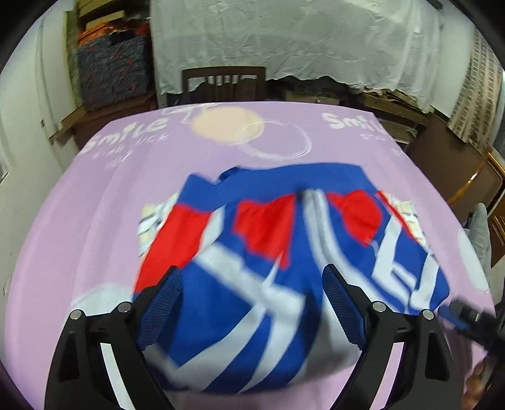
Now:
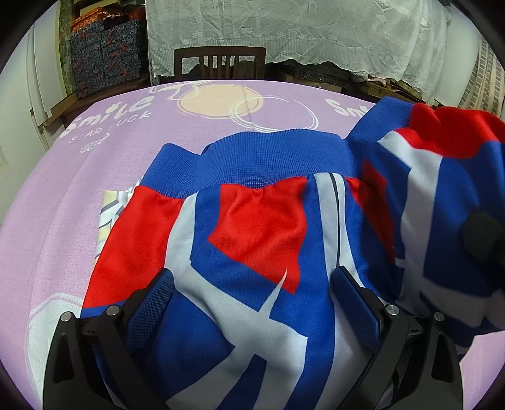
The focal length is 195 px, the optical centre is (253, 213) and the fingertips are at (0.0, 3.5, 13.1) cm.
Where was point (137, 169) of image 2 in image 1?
[164, 186]
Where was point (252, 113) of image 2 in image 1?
[255, 138]
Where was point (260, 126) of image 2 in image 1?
[263, 152]
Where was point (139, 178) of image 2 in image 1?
[167, 193]
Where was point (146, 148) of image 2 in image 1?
[168, 167]
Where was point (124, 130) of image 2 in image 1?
[145, 149]
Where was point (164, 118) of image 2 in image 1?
[180, 140]
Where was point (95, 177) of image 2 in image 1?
[126, 192]
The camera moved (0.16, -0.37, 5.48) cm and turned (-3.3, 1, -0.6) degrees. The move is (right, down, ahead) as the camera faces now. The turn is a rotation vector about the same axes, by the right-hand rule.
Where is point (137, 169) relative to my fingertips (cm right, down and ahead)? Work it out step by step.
Same point in image 1: (164, 186)
Lens distortion: too large to triangulate
Depth ~ 17.2 cm
Right of the camera ~ -12.1 cm
Down from the camera ~ -4.6 cm
Offset = (right, down, depth) - fingertips = (-12.1, -4.6, 17.2) - (0.0, 3.5, 13.1) = (-12.1, -8.1, 4.1) cm
Is that point where the fingertips would close? no
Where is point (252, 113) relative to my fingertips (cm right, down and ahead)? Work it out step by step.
Same point in image 1: (255, 138)
Lens distortion: too large to triangulate
Depth ~ 27.9 cm
Right of the camera ~ -0.2 cm
Down from the camera ~ -15.9 cm
Offset = (right, down, depth) - fingertips = (-0.2, -15.9, 27.9) - (0.0, 3.5, 13.1) = (-0.2, -19.4, 14.8) cm
Is that point where the fingertips would close? no
